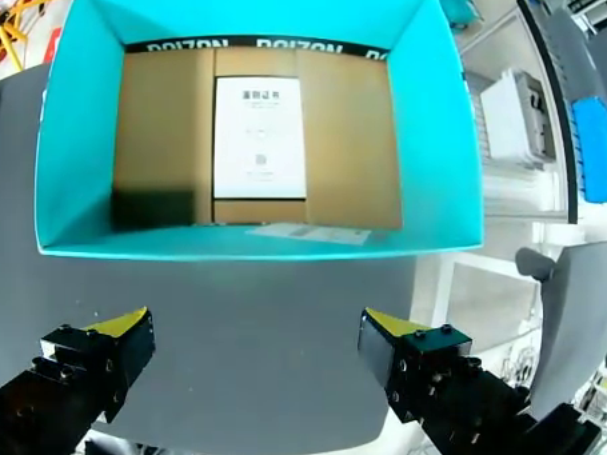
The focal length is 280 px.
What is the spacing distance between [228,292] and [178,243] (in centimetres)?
15.1

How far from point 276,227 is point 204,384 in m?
0.254

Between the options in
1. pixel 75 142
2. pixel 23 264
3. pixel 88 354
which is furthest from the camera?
pixel 23 264

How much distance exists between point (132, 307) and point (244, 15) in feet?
1.338

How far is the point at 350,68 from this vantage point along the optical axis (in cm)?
35.2

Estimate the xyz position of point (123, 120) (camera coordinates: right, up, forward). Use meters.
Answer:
(-0.237, 0.144, 0.302)

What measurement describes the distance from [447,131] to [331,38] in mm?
193

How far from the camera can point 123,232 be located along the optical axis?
0.282 m

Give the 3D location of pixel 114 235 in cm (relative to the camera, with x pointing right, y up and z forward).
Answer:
(-21.3, -1.1, 26.8)

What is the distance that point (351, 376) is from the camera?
0.382 meters

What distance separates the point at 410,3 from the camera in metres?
0.235

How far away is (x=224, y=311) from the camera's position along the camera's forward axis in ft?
1.128

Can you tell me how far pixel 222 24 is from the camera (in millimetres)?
273

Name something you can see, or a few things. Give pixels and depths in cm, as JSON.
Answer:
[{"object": "paper card", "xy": [259, 140], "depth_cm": 34.0}]

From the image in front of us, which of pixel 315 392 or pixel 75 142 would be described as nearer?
pixel 75 142

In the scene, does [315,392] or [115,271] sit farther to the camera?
[315,392]

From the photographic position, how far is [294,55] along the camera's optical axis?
33.8 cm

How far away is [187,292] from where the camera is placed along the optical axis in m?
0.334
